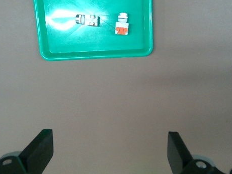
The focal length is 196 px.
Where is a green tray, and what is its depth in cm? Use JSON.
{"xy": [41, 11], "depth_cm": 57.0}
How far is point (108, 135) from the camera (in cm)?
65.5
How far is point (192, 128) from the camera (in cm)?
65.2
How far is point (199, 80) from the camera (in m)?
0.621
